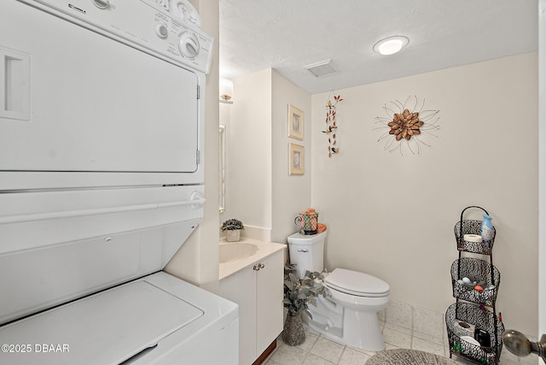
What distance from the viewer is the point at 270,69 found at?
217 centimetres

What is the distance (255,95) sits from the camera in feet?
7.41

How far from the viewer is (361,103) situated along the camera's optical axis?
8.40ft

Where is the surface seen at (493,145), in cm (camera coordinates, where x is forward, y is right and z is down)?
(201, 183, -30)

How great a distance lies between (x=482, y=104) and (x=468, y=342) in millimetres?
1882

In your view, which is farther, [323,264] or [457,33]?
[323,264]

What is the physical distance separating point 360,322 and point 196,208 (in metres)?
1.85

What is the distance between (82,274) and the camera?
820 millimetres

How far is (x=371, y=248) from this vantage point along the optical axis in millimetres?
2521

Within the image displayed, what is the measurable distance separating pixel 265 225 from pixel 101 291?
142cm

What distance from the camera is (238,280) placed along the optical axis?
5.02 ft

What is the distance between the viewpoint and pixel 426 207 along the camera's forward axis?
227 centimetres

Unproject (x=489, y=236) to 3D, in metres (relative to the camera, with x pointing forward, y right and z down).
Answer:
(1.86, 1.66, 0.41)

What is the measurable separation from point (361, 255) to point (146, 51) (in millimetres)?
2534

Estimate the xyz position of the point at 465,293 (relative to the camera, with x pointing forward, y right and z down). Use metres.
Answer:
(1.86, 1.48, 0.85)

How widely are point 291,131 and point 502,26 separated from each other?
1654 mm

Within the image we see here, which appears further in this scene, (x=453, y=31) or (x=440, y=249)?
(x=440, y=249)

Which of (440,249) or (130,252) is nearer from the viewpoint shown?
(130,252)

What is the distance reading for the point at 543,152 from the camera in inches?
24.0

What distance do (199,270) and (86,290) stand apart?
41cm

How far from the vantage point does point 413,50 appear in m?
1.86

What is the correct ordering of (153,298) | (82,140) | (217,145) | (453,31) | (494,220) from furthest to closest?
(494,220)
(453,31)
(217,145)
(153,298)
(82,140)

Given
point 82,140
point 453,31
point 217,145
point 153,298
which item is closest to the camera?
point 82,140
